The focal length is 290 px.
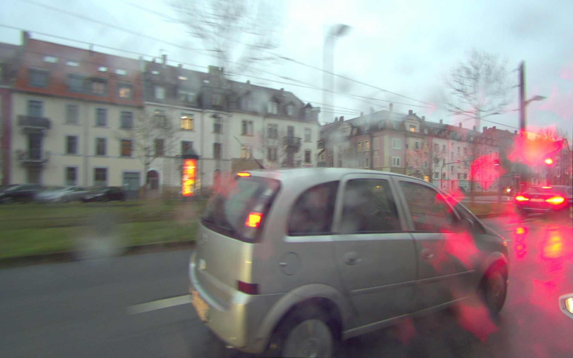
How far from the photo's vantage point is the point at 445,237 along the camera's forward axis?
3147mm

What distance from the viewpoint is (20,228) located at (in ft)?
28.6

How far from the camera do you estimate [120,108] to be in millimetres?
34771

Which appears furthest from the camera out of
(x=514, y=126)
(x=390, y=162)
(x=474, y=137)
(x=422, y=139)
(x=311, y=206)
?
(x=422, y=139)

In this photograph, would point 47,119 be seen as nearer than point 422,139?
Yes

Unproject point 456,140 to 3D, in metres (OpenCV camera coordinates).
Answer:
(40.90, -9.60, 71.75)

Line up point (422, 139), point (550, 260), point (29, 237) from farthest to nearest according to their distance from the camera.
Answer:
point (422, 139) > point (29, 237) > point (550, 260)

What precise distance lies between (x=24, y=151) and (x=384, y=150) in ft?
178

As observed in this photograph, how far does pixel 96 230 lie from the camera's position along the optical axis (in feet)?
25.6

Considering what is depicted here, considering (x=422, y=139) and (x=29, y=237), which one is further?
(x=422, y=139)

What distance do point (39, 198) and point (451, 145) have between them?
75644 mm

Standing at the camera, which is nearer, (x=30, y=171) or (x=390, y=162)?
(x=30, y=171)

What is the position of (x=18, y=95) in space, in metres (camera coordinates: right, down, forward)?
(-27.63, -8.46, 30.11)

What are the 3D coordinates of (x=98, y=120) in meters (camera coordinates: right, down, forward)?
(-24.69, -7.53, 38.11)

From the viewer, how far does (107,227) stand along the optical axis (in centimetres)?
830

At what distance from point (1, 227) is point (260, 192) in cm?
1115

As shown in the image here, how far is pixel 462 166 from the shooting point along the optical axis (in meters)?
73.2

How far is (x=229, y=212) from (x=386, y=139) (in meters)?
60.5

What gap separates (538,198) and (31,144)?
4758 centimetres

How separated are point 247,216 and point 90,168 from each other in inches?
1506

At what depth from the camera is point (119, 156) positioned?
34637mm

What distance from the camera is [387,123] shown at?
5901 cm

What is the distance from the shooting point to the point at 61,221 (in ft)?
34.9
